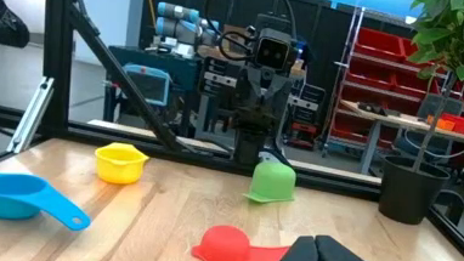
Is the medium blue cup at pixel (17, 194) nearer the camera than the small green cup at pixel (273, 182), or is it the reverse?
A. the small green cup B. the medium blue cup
B. the medium blue cup
